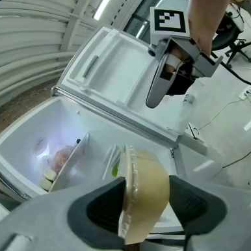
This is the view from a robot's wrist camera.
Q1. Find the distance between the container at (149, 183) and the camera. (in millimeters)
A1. It's roughly 84 mm from the lens.

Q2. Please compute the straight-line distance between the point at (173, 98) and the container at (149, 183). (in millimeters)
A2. 566 mm or so.

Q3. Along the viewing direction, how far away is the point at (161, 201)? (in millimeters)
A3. Close to 80 mm.

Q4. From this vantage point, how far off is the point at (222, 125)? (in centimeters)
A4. Around 82.2 cm.

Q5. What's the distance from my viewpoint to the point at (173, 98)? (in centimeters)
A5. Estimated at 53.2 cm.

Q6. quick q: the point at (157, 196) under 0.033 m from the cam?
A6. no

